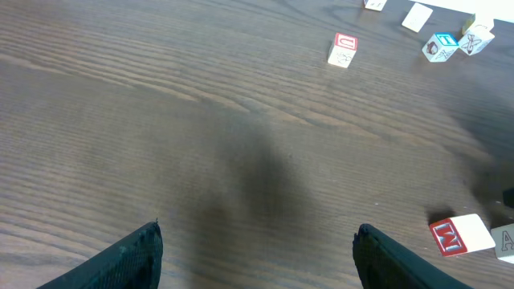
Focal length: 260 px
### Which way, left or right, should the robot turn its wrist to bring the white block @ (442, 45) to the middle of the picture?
right

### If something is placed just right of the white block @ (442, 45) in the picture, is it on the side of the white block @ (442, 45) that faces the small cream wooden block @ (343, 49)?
no

